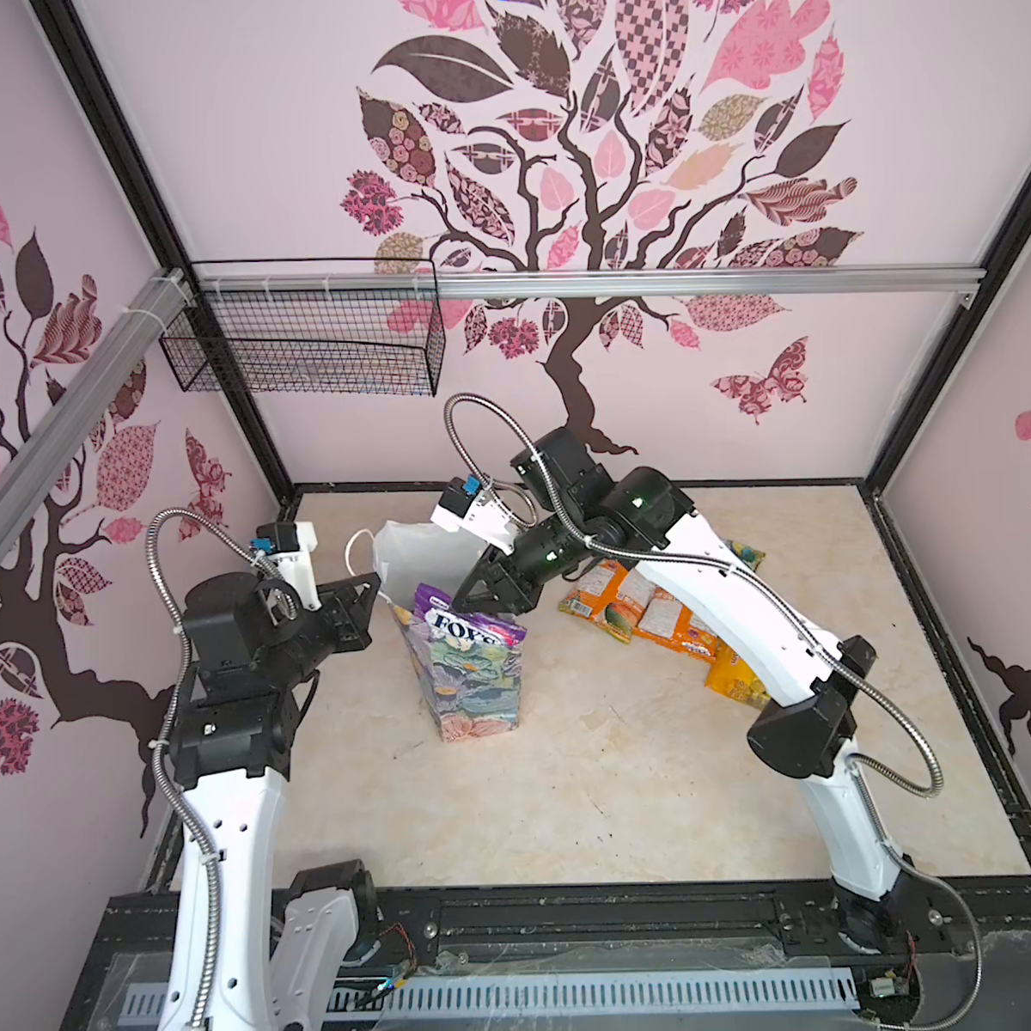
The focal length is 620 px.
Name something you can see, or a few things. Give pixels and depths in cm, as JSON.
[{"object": "black wire basket", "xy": [391, 343], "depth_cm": 81.6}]
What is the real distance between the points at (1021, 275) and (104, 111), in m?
1.23
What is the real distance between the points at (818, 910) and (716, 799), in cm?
16.7
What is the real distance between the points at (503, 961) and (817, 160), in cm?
109.2
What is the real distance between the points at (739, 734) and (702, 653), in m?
0.13
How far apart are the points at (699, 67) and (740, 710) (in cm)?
84.8
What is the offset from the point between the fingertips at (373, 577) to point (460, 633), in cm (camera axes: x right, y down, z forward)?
10.0, 6.3, -0.5
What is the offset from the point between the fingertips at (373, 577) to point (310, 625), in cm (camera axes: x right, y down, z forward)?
-2.6, 3.9, -11.6
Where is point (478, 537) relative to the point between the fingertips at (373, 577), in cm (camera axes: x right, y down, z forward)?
13.2, -4.5, -8.8
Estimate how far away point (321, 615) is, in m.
0.61
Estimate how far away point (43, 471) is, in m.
0.64
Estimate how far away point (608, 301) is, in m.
0.99
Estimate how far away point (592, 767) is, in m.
0.88
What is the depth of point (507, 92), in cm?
76.6
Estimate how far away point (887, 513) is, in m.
1.25
